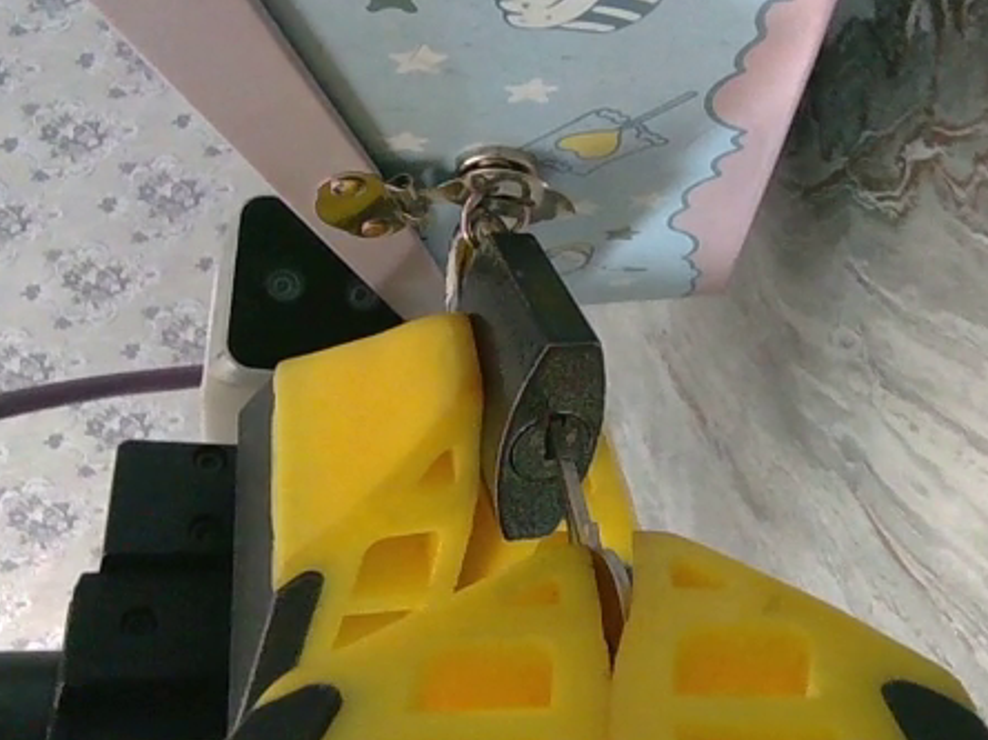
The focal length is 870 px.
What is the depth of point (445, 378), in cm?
11.7
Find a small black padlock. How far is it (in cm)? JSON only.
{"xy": [540, 352], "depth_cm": 10.2}
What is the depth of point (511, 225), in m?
0.132
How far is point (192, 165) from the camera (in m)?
0.690
